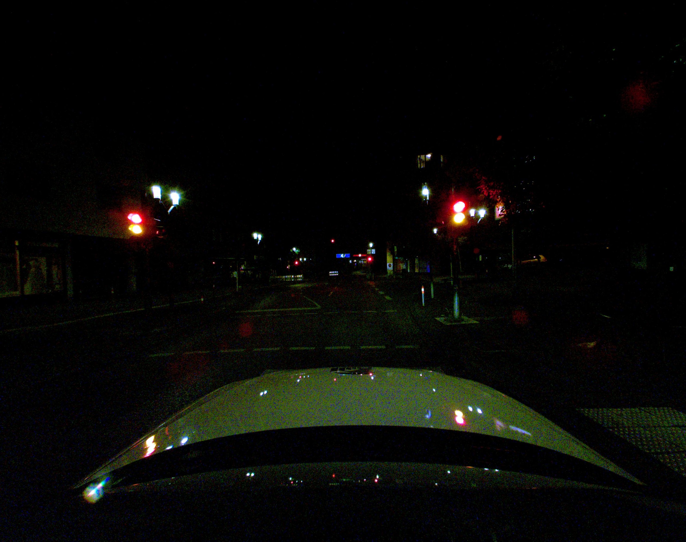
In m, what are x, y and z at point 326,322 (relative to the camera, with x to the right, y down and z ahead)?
(-0.64, 1.55, 7.57)

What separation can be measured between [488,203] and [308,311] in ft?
22.2

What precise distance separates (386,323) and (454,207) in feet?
11.6

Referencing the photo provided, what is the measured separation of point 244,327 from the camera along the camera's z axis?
734 cm

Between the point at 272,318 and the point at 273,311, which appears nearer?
the point at 272,318

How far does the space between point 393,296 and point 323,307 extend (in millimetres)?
4662

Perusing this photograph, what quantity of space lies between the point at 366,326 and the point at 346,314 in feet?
6.43

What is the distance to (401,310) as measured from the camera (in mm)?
9064

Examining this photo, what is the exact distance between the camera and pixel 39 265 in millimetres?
12484

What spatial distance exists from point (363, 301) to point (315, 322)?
16.1 feet

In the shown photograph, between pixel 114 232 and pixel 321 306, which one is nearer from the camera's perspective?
pixel 321 306

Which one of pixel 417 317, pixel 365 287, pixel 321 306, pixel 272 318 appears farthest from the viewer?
pixel 365 287

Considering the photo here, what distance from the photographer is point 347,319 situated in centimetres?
789

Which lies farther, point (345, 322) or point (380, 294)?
point (380, 294)

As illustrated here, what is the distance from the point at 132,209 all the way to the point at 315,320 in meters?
15.8

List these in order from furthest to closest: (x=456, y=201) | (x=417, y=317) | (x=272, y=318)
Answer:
(x=272, y=318)
(x=417, y=317)
(x=456, y=201)

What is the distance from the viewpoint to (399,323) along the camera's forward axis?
23.4 ft

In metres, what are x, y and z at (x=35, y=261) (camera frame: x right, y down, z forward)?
(-15.26, -0.38, 12.52)

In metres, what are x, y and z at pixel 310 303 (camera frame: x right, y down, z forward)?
(-1.79, 1.58, 12.21)

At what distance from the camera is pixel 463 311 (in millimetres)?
8169

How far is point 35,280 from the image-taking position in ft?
40.6

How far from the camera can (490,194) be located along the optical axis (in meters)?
5.00

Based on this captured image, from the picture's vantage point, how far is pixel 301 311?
32.1 feet
